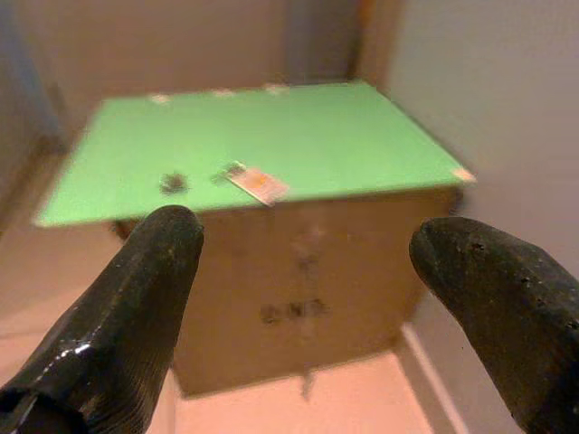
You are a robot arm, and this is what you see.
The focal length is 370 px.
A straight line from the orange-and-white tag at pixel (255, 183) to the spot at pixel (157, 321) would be 0.470 m long.
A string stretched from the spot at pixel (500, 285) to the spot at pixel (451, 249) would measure 0.016 m.
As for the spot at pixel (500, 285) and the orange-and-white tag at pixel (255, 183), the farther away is the orange-and-white tag at pixel (255, 183).
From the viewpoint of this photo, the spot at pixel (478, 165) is 0.575 m away.
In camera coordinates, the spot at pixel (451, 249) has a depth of 0.086 m.
